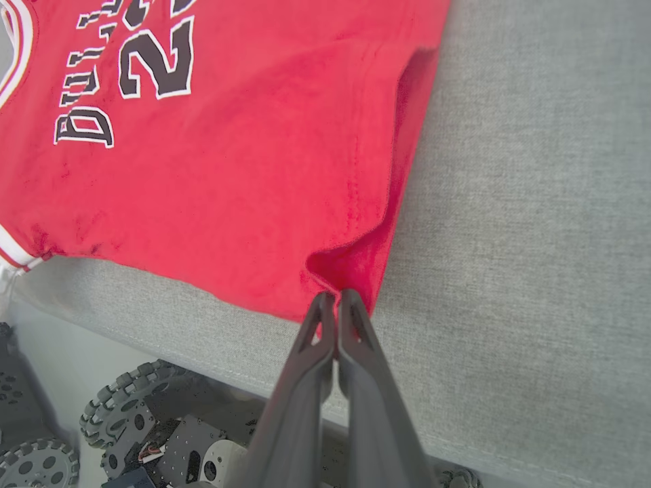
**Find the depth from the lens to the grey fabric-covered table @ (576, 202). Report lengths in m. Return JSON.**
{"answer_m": 0.116}

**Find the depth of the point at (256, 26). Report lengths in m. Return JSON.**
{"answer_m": 0.164}

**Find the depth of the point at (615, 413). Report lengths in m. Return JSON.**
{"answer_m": 0.104}

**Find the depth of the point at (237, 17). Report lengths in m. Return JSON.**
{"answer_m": 0.170}

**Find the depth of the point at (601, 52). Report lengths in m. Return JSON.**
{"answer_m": 0.116}

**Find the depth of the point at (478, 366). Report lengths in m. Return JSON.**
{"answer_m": 0.125}

